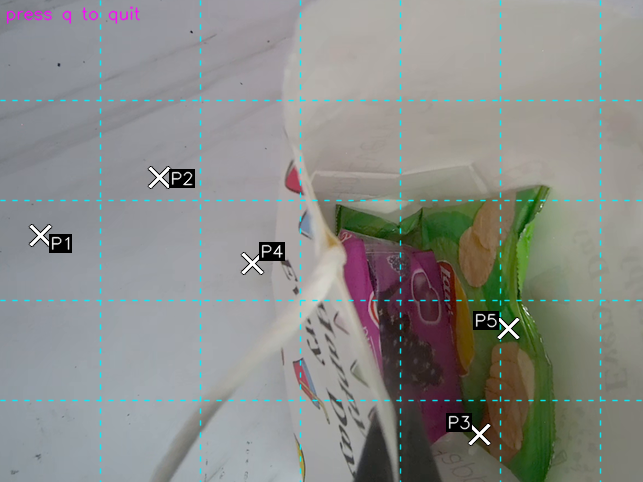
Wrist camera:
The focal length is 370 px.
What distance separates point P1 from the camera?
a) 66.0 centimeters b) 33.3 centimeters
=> b) 33.3 centimeters
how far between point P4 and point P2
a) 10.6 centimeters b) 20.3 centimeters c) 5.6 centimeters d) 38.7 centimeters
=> a) 10.6 centimeters
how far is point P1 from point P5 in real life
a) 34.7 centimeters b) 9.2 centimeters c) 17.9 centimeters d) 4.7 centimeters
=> a) 34.7 centimeters
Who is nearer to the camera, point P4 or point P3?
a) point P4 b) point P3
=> b) point P3
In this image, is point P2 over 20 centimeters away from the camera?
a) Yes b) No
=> a) Yes
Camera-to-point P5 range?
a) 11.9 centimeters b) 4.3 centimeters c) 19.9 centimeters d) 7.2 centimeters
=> c) 19.9 centimeters
